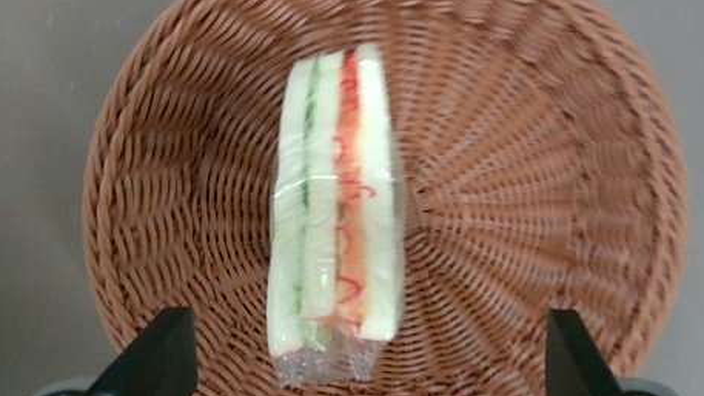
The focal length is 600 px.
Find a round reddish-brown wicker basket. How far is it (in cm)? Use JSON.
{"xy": [536, 140], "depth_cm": 33.0}
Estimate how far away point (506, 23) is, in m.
0.311
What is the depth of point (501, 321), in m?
0.341
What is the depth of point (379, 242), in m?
0.239
